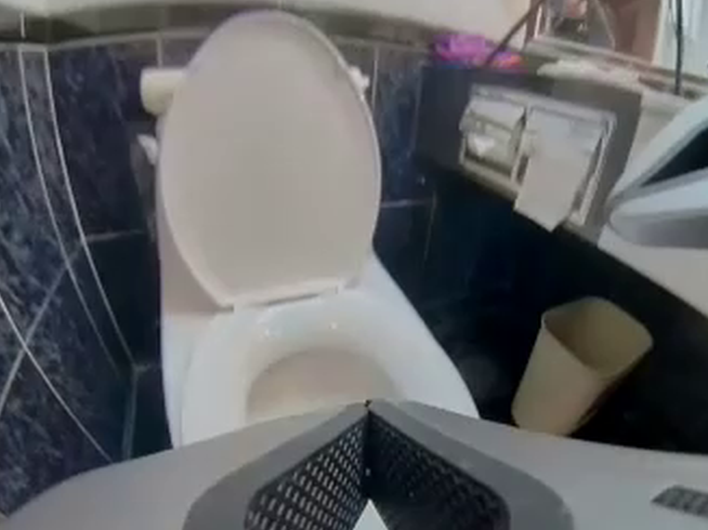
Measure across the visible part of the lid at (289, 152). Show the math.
True size ≈ 34.2 cm
Endpoints: (160, 170), (375, 141)
Size in the image = √((375 - 160)² + (170 - 141)²) = 217 px
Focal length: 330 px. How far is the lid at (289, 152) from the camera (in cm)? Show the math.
Distance = focal length × true size / size in the image = 330 × 34.2 / 217 = 52.0 cm
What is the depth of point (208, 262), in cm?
48.6
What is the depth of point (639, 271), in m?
0.377
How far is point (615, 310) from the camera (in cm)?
69.6
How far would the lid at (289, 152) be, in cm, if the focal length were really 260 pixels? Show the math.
Distance = focal length × true size / size in the image = 260 × 34.2 / 217 = 41.0 cm
